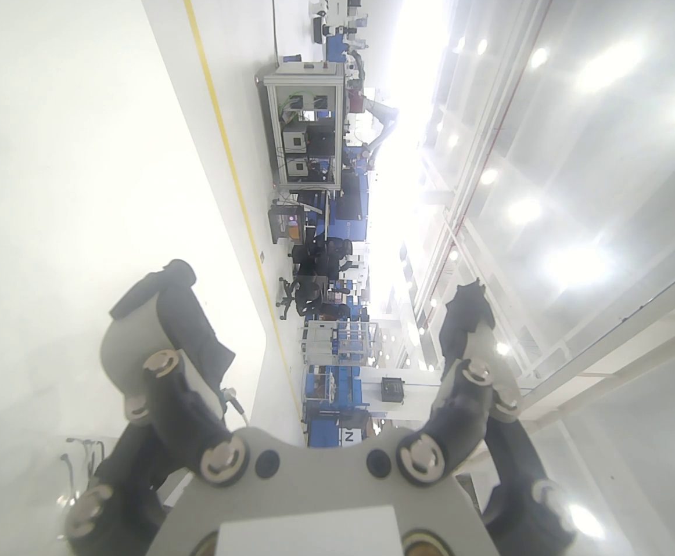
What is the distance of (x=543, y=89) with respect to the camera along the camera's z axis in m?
4.13

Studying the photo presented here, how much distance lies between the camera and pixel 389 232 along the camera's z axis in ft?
21.40

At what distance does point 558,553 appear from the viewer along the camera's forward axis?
0.07m

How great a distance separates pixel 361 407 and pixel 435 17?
8.38 metres

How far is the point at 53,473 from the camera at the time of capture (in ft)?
0.73

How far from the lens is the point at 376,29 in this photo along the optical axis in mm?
5507

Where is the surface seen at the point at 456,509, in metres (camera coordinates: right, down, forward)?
(0.028, 0.054, 0.061)

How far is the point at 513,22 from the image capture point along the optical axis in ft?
14.60

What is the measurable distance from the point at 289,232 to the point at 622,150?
3.98 metres

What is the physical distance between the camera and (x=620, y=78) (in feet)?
9.86

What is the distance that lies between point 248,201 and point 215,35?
1.17 meters

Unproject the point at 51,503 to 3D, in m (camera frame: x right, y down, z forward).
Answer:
(-0.249, 0.197, 0.217)

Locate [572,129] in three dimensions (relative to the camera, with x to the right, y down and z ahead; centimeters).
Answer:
(323.6, -204.7, 369.3)

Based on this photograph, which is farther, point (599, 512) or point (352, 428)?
point (352, 428)

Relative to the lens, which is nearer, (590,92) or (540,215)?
(590,92)

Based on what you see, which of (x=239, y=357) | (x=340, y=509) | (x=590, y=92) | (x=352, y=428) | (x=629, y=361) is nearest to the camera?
(x=340, y=509)

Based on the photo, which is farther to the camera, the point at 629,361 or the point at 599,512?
the point at 599,512

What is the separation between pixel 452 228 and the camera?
6.20m

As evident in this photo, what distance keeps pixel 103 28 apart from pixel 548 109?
563.2cm

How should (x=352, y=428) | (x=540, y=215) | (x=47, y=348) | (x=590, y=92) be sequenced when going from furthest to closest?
(x=352, y=428)
(x=540, y=215)
(x=590, y=92)
(x=47, y=348)

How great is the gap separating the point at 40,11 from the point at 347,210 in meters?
3.66

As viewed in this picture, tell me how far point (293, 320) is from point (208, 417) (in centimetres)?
479.5

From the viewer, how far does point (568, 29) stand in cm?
374.7
